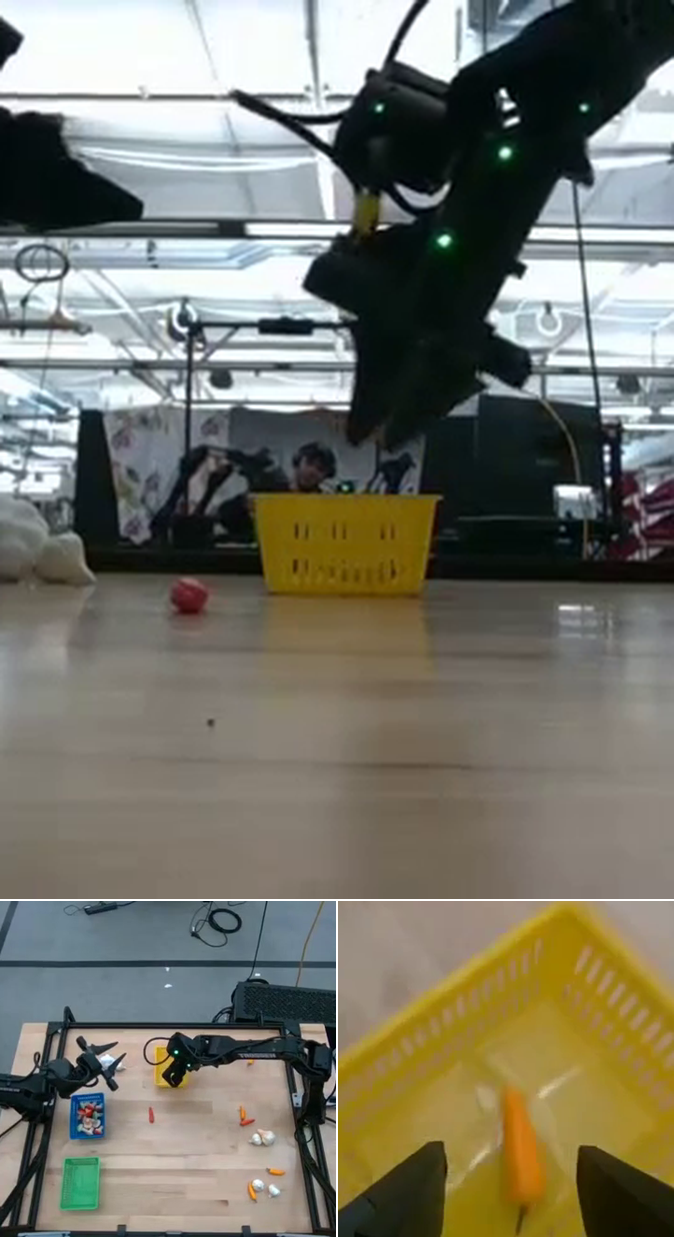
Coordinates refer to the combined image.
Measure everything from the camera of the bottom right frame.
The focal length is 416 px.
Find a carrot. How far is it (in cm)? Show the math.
Pixel: (518, 1160)
Opposite edges: (504, 1160), (540, 1157)
Size in the image = sqrt((540 - 504)^2 + (1160 - 1157)^2) = 36 px
Actual size ≈ 1.6 cm
Depth = focal length * actual size / size in the image = 416 * 1.6 / 36 = 18.5 cm
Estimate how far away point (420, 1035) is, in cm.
17.0
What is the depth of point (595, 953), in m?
0.168
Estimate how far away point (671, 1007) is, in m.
0.153
